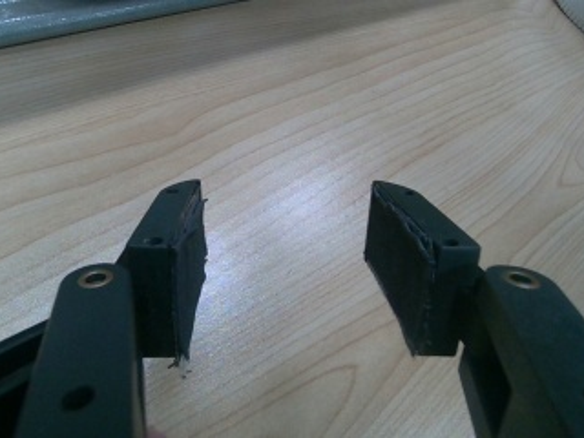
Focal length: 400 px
sensor-to-point (x=229, y=342) distance: 13.5 cm
depth of point (x=526, y=323): 6.4 cm
point (x=37, y=39)–point (x=278, y=108) distance: 11.9 cm
spatial distance point (x=229, y=342) to point (x=194, y=83): 12.8 cm
depth of point (x=92, y=283): 7.0 cm
camera depth of point (x=278, y=108): 20.2 cm
